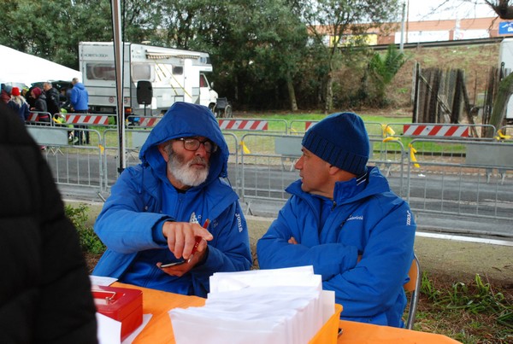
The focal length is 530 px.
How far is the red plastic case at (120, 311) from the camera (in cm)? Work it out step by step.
Endpoints: (120, 287), (121, 341)
Actual span ≈ 18.8 cm
Span in the image = √((121 − 120)² + (341 − 287)²) = 54 px
Distance from the camera = focal length × actual span ÷ span in the image = 530 × 18.8 ÷ 54 = 184.5 cm
